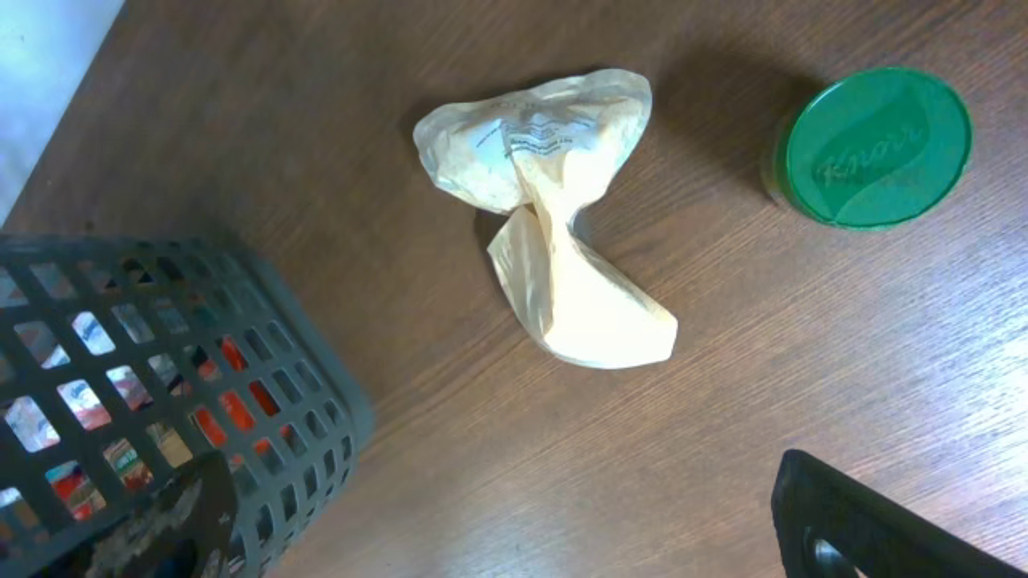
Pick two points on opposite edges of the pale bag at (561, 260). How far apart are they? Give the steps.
Physical size ≈ 16.7 cm
Edge pixels: (527, 90), (582, 365)
Size in pixels = √((582 − 527)² + (365 − 90)²) = 280 px
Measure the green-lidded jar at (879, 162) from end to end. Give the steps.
Physical size ≈ 6.4 cm
Edge pixels: (824, 92), (920, 214)
Size in pixels = √((920 − 824)² + (214 − 92)²) = 155 px
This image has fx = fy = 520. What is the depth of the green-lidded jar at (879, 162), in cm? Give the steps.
Depth = focal length × physical size / size in pixels = 520 × 6.4 / 155 = 21.5 cm
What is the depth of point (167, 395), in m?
0.283
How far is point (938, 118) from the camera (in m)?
0.205
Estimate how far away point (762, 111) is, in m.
0.297
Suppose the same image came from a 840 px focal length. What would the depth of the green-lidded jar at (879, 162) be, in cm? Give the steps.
Depth = focal length × physical size / size in pixels = 840 × 6.4 / 155 = 34.7 cm
